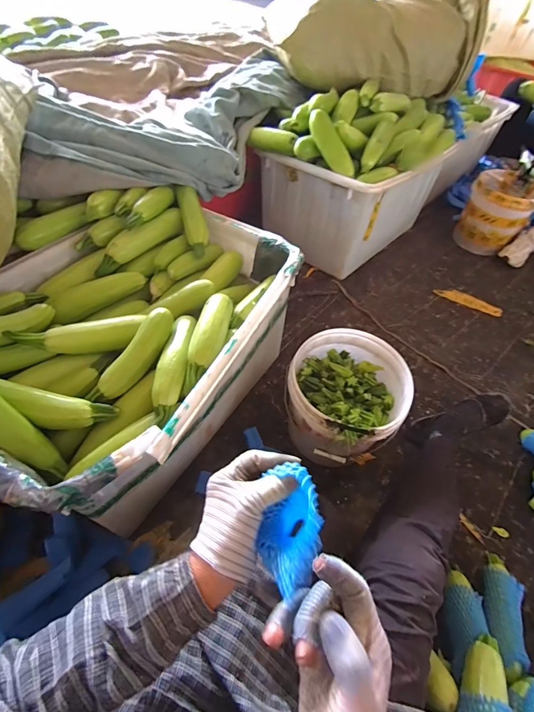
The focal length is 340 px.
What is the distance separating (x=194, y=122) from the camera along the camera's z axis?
3.536ft

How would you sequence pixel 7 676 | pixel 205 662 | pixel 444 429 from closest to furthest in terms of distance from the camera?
pixel 7 676 → pixel 205 662 → pixel 444 429

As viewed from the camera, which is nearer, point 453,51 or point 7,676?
point 7,676

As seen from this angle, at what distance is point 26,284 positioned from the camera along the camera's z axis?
740 mm

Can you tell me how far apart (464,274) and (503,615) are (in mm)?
1144

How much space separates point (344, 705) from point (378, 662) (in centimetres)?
4.3

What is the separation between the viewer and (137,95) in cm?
135.5

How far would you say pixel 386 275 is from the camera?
4.391 ft

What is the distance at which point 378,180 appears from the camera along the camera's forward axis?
3.377ft

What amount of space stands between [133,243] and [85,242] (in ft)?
0.348

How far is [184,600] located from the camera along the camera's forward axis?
30.5 cm

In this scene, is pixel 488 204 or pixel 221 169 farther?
pixel 488 204

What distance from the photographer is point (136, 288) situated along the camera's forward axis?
795mm

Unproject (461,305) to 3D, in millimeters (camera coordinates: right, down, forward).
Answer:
(719, -186, 1269)

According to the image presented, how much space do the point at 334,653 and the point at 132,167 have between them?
928 millimetres

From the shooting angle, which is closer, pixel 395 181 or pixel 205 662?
pixel 205 662

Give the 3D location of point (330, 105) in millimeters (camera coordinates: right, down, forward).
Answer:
(190, -750, 1027)

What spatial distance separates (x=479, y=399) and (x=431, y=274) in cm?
68.3

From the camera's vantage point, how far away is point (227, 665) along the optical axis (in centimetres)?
38.8

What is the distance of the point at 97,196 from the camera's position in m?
0.773

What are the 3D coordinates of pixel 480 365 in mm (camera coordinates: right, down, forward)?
(660, 29, 1063)

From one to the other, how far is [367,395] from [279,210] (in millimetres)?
784

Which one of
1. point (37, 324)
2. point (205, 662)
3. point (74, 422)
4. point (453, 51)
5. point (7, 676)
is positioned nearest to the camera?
point (7, 676)
